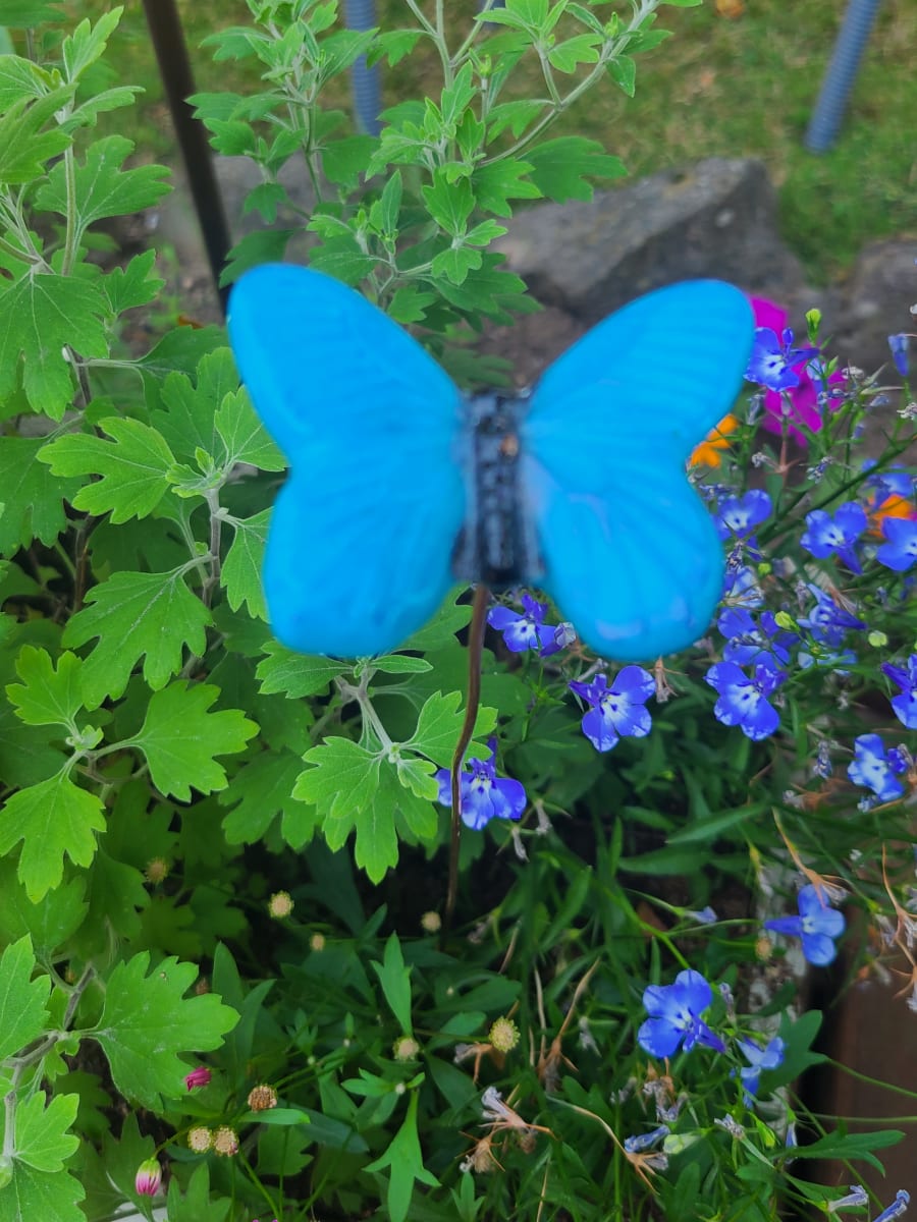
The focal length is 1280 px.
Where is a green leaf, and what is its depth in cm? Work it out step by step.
Pixel: (157, 1026)
Edges: (141, 1104), (171, 958)
Apparent size = √((171 − 141)² + (1104 − 958)²) = 149 px
Actual size ≈ 3.3 cm
Distance = focal length × actual size ÷ apparent size = 1280 × 3.3 ÷ 149 = 28.3 cm
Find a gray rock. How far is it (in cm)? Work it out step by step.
Pixel: (654, 238)
Edges: (507, 261), (774, 221)
Apparent size = √((774 − 507)² + (261 − 221)²) = 270 px
Actual size ≈ 12.5 cm
Distance = focal length × actual size ÷ apparent size = 1280 × 12.5 ÷ 270 = 59.3 cm
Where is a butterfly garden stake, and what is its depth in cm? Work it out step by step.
Pixel: (488, 475)
Edges: (292, 464), (689, 484)
Apparent size = √((689 − 292)² + (484 − 464)²) = 398 px
Actual size ≈ 5.7 cm
Distance = focal length × actual size ÷ apparent size = 1280 × 5.7 ÷ 398 = 18.3 cm
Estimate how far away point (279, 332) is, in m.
0.183
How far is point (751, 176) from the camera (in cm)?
60.1
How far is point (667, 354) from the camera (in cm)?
18.6
